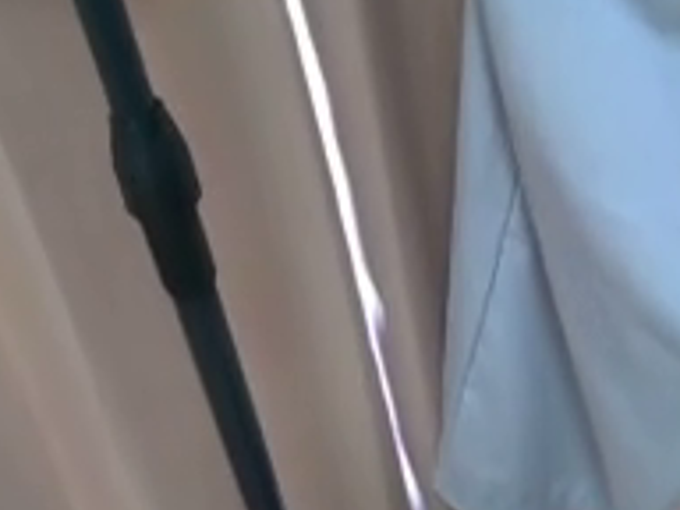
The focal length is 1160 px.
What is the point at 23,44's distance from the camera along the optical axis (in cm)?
76.2

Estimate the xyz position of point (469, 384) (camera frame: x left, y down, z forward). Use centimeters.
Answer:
(-9.2, 9.5, 86.2)

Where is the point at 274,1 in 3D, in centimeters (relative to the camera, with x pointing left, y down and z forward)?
(4.5, -16.5, 77.5)

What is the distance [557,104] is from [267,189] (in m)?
0.262

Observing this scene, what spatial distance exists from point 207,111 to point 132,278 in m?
0.149

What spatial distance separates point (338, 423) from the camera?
1.008 m

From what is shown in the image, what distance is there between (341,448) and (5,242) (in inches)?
13.99

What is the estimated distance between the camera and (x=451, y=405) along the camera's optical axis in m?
0.890

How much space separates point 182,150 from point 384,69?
12.94 inches

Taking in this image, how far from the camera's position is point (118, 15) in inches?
18.41

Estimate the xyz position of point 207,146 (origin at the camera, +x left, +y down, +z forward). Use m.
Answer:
(0.097, -0.077, 0.834)

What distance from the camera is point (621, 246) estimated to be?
2.252ft

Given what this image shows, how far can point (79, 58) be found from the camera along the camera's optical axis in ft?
2.572

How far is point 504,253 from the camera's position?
2.580 feet

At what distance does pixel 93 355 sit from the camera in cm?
90.2

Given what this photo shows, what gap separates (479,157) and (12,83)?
30.9cm

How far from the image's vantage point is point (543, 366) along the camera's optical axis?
852 mm
